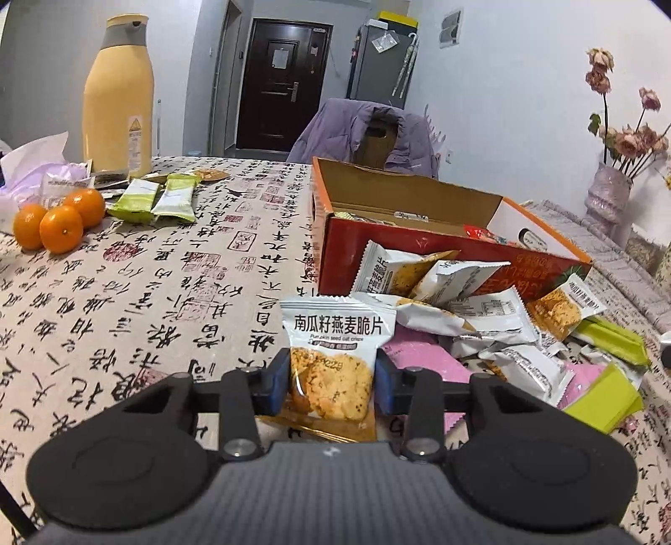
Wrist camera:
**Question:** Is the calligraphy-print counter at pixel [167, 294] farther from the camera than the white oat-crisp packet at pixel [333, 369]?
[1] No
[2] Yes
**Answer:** 2

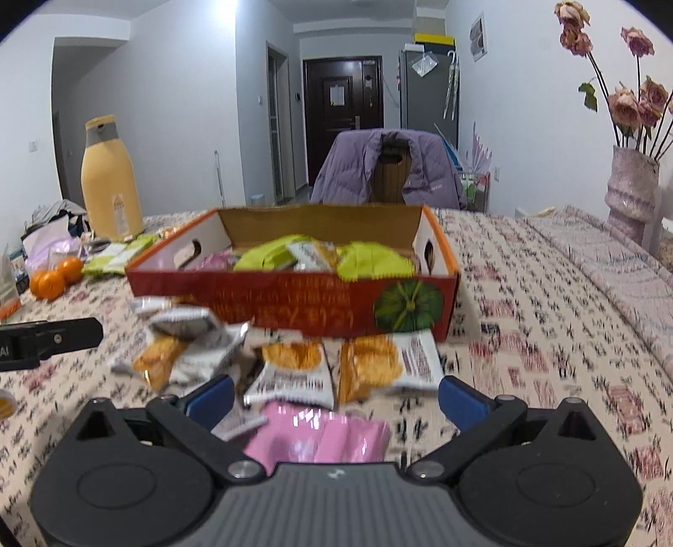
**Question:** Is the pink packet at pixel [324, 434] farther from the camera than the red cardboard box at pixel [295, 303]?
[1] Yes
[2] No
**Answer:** 2

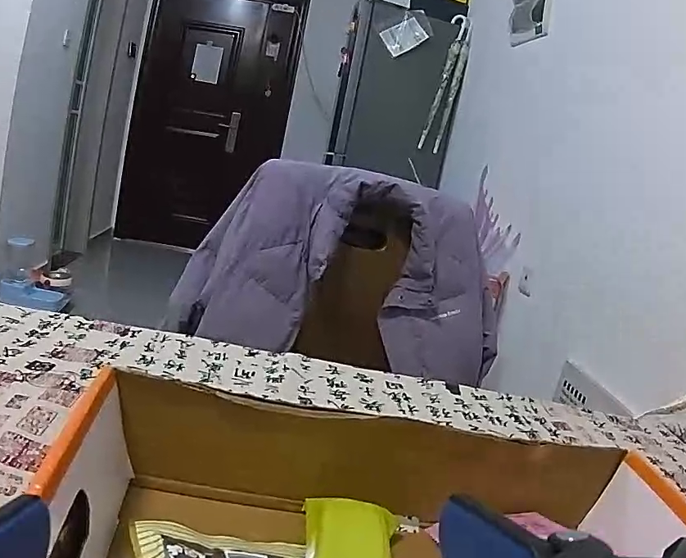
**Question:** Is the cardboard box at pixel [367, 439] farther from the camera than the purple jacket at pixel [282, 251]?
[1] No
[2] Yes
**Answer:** 1

